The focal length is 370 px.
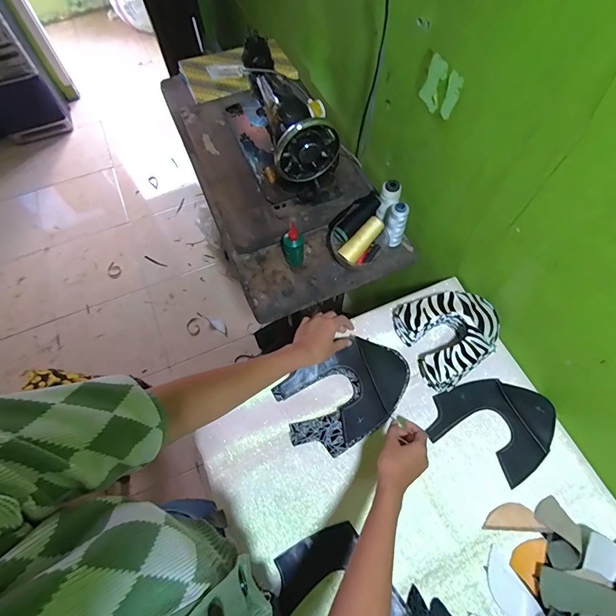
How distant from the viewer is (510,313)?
67.1 centimetres

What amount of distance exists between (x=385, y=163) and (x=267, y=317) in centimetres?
47.8

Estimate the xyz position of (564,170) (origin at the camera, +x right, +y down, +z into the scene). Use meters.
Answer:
(0.334, -0.179, 0.478)

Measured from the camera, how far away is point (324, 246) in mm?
848

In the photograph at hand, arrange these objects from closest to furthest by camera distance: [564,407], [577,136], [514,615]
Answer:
[577,136], [514,615], [564,407]

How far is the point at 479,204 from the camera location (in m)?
0.652

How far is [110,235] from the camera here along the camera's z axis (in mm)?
1769

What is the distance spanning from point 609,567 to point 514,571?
0.129 metres

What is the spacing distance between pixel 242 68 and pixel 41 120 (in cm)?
175.3

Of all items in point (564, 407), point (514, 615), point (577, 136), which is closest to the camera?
point (577, 136)

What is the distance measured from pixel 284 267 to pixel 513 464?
573 mm

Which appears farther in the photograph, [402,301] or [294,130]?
[402,301]

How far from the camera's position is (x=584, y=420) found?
0.603 metres

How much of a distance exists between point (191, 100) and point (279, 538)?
3.546 ft

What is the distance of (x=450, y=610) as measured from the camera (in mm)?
540

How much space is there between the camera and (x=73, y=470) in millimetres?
257

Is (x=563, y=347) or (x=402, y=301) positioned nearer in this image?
(x=563, y=347)

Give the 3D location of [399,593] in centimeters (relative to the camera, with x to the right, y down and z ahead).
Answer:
(13.9, 43.3, 55.6)

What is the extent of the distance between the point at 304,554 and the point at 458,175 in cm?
70.7

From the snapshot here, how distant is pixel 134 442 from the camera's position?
0.330 m

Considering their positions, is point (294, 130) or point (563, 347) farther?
point (294, 130)

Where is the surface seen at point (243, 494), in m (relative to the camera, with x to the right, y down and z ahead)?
(-0.108, 0.316, 0.620)

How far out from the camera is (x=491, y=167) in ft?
1.977
